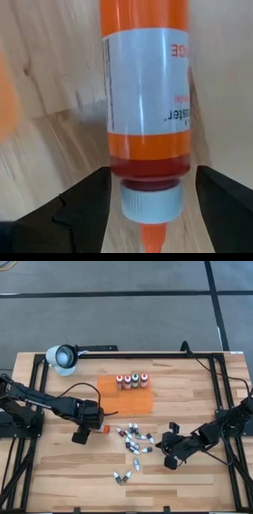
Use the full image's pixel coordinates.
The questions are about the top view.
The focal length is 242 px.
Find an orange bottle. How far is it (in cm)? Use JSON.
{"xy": [146, 105], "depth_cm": 8.9}
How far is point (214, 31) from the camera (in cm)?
11.0
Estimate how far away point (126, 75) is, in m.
0.089
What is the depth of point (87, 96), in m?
0.119
